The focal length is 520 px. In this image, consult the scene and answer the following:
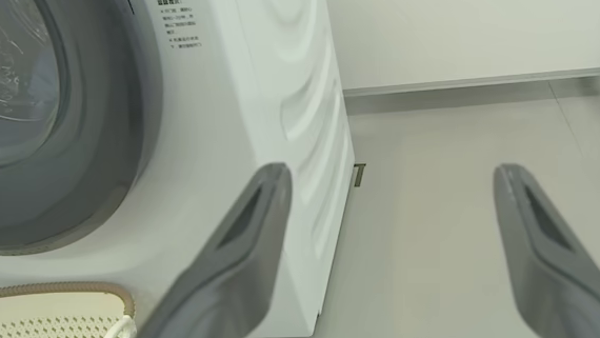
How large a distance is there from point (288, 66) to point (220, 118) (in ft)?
0.605

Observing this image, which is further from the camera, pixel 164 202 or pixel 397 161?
pixel 397 161

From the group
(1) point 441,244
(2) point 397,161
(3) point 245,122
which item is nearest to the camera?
(3) point 245,122

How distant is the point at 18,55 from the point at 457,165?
2.440 feet

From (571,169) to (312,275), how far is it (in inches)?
21.98

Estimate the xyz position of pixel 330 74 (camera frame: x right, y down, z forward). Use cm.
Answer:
(5.3, -16.9, 91.8)

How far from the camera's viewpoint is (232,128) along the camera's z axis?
52.2 cm

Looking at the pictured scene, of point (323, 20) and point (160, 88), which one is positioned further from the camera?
point (323, 20)

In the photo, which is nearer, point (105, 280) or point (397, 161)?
point (105, 280)

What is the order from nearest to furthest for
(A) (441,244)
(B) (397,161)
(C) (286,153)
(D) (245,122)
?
(D) (245,122) < (C) (286,153) < (A) (441,244) < (B) (397,161)

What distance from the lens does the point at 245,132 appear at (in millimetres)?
522

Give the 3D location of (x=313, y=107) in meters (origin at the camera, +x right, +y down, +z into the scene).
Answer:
(0.020, -0.092, 0.773)

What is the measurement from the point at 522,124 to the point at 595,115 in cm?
16.0

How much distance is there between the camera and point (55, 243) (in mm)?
594

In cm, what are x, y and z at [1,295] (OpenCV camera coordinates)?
(-37.8, 16.1, 70.3)

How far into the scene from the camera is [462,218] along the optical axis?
33.97 inches

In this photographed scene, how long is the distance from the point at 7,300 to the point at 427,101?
3.134 ft

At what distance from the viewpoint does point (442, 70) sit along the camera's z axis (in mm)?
1124

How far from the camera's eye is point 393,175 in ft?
3.339

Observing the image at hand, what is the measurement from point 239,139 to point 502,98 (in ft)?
2.920

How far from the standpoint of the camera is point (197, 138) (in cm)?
53.7

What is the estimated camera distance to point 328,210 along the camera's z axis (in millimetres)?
816

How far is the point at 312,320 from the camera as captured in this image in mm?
675
